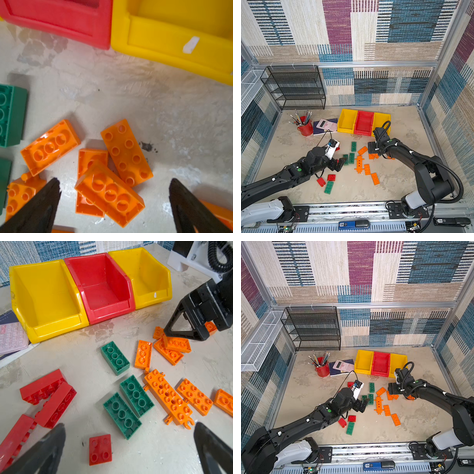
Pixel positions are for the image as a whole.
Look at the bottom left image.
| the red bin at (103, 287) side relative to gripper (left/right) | left |
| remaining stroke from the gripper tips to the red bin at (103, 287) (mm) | 397 |
